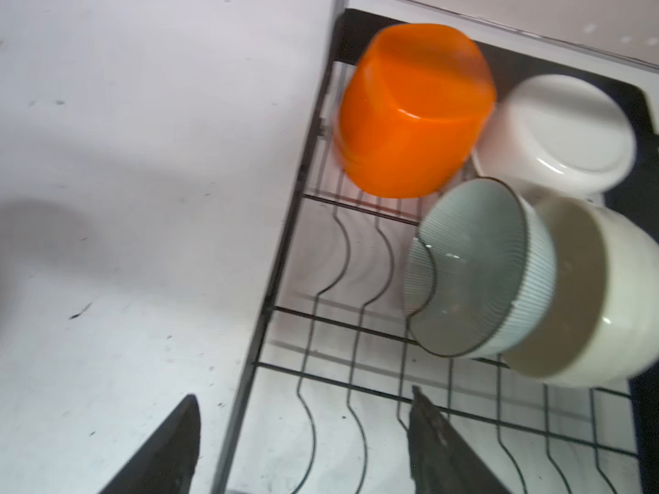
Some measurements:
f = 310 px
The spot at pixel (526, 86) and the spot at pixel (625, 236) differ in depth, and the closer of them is the spot at pixel (625, 236).
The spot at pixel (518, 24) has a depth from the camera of 0.42 m.
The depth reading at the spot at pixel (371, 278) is 0.27 m.
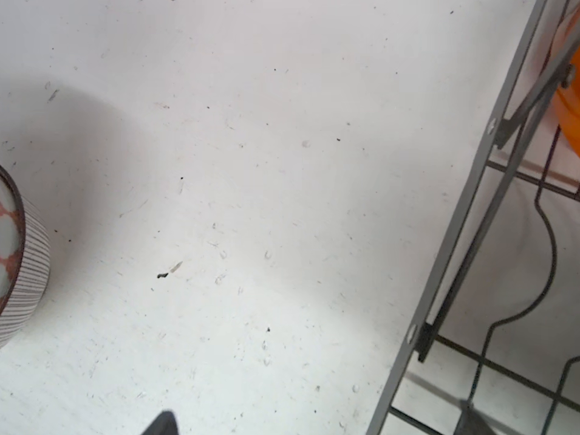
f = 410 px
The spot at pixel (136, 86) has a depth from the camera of 0.29 m.
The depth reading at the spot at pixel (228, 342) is 0.24 m.
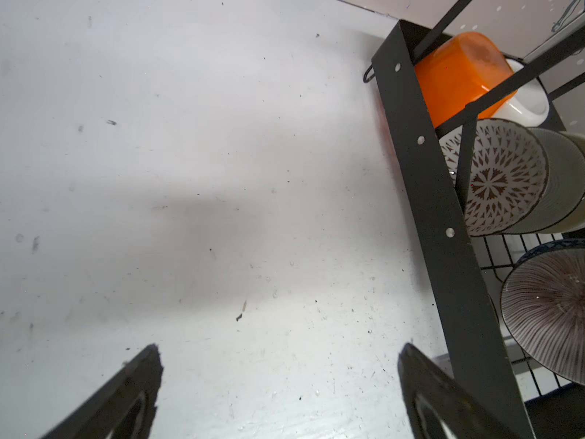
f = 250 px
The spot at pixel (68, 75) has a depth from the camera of 0.21 m.
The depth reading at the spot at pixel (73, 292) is 0.17 m.
